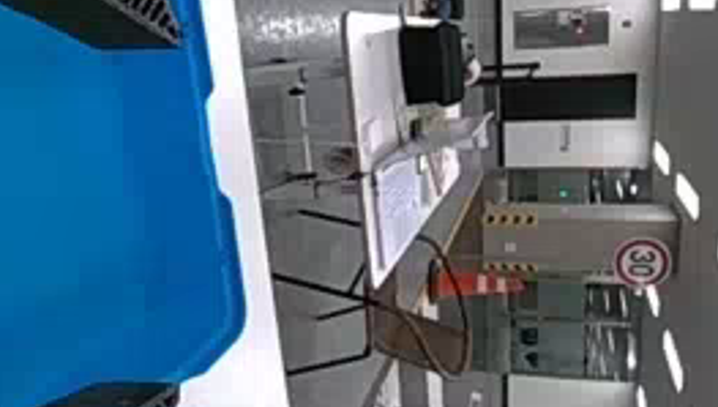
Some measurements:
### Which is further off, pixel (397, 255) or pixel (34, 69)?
pixel (397, 255)

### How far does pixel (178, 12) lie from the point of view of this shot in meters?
around 0.45 meters

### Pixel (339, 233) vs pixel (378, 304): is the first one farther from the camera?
yes

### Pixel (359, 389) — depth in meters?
around 3.38 meters

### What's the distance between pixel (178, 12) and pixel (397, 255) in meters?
around 1.08 meters

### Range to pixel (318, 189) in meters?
around 1.40 meters

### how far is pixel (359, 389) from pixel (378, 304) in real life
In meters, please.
around 1.47 meters

